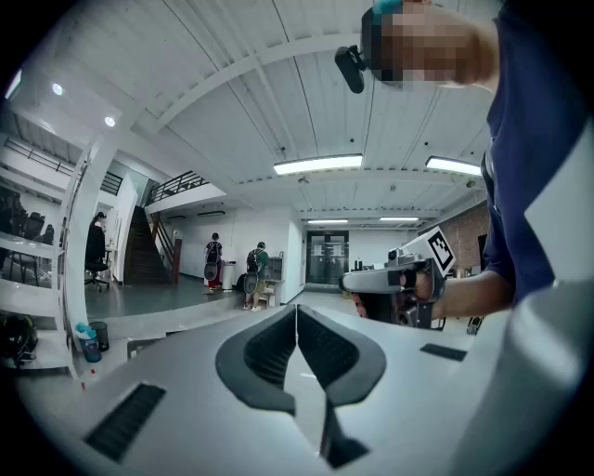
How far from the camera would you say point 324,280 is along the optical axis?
5.72 meters

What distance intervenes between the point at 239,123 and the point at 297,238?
3636 millimetres

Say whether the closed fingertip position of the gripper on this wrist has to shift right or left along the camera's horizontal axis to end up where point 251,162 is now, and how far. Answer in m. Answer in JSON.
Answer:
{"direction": "left", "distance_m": 0.799}

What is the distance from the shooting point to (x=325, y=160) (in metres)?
1.63

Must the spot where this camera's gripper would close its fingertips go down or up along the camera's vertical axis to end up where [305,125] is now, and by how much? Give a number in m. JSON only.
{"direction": "up", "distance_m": 1.487}

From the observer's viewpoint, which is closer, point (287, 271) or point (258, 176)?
point (258, 176)

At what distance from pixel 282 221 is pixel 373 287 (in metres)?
3.80

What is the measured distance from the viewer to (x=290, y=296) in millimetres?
3853

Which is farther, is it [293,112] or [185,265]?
[185,265]

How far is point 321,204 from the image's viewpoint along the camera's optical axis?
13.073 feet

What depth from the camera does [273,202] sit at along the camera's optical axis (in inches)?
152.30

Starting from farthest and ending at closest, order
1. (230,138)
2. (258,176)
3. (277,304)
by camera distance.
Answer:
(277,304), (258,176), (230,138)

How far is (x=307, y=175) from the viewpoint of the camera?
8.486 feet

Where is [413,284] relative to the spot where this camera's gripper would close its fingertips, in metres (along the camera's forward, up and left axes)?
(0.053, -0.016, -0.161)

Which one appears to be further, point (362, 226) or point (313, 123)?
point (362, 226)

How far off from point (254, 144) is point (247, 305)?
329.8 centimetres

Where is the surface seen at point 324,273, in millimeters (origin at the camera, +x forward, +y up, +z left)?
(5778, -1576, -1175)

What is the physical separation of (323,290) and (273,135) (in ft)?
17.68

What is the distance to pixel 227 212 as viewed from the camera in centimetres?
449.0

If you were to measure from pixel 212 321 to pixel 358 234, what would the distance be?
18.712ft

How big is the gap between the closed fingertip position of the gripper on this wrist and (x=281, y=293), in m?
3.67

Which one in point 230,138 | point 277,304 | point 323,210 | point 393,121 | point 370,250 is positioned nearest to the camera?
point 393,121

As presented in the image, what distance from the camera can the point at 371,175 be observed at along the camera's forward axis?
7.539 ft

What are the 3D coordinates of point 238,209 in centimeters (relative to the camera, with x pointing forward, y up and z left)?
(437.6, 88.8, 189.1)

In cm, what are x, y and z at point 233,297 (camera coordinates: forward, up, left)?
(304.7, -144.7, 151.2)

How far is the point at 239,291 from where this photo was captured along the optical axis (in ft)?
11.68

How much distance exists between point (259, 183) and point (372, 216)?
348.0cm
